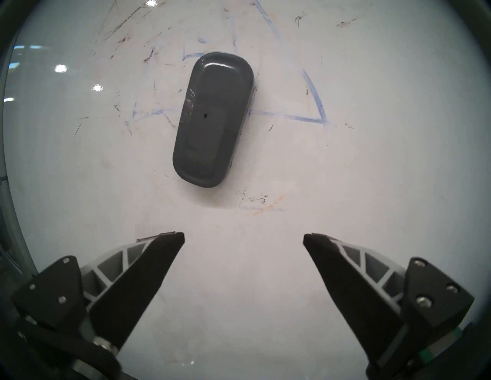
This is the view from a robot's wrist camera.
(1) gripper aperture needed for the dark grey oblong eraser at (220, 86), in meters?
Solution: 0.059 meters
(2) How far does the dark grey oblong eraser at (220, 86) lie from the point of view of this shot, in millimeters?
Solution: 157 millimeters
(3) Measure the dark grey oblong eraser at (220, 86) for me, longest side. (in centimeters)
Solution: 12.5 centimeters
